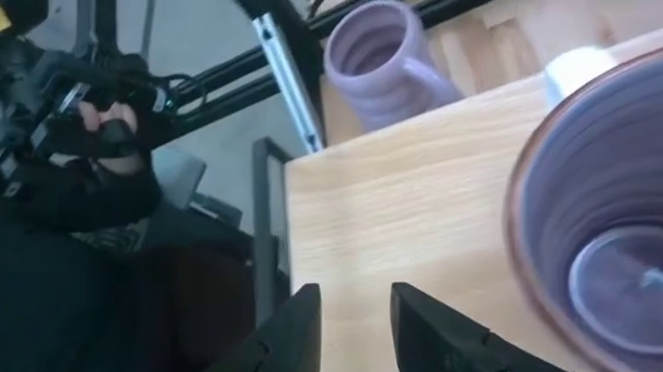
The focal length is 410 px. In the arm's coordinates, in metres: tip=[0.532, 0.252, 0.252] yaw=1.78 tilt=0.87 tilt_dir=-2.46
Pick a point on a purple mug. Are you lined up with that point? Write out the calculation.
Purple mug: pixel (628, 251)
Where the gripper would land if lowered vertically: (443, 340)
Error right in the image ≈ 0.081 m
Error up in the image ≈ 0.030 m
Image right, in the arm's axes = (cos(yaw), sin(yaw)) = (cos(1.78), sin(1.78)) = (-0.208, 0.978)
Image up, in the arm's axes = (-sin(yaw), cos(yaw)) = (-0.978, -0.208)
Move = error right × image right + error up × image up = 0.081 × (-0.208, 0.978) + 0.030 × (-0.978, -0.208) = (-0.046, 0.073) m
Goal = tip + move = (0.532, 0.252) + (-0.046, 0.073) = (0.486, 0.325) m
Length of the move = √((-0.046)² + 0.073²) = 0.086 m
Lined up (within 0.02 m)? 0.086 ≥ 0.02, so no
